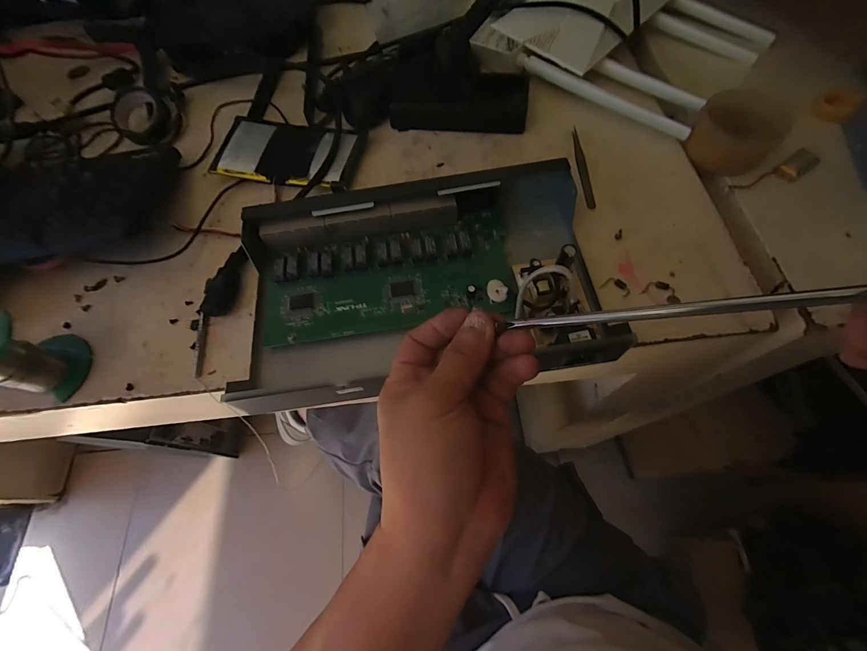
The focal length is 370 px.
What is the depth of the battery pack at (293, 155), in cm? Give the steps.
Opposite edges: (221, 145), (358, 163)
Actual span across the line of sight ≈ 15.0 cm
Span in pixels = √((358 - 221)² + (163 - 145)²) = 138 px
Distance from the camera = focal length · actual span / span in pixels = 370 · 15.0 / 138 = 40.2 cm
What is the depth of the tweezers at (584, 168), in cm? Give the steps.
Opposite edges: (573, 129), (592, 210)
Actual span across the line of sight ≈ 8.5 cm
Span in pixels = √((592 - 573)² + (210 - 129)²) = 83 px
Distance from the camera = focal length · actual span / span in pixels = 370 · 8.5 / 83 = 37.9 cm
